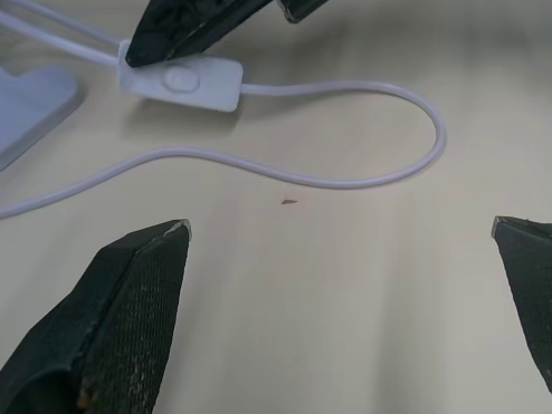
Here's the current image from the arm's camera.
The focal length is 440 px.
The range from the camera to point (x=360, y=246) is 0.192 m.
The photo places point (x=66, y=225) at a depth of 0.204 m.
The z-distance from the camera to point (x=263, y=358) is 0.164 m.
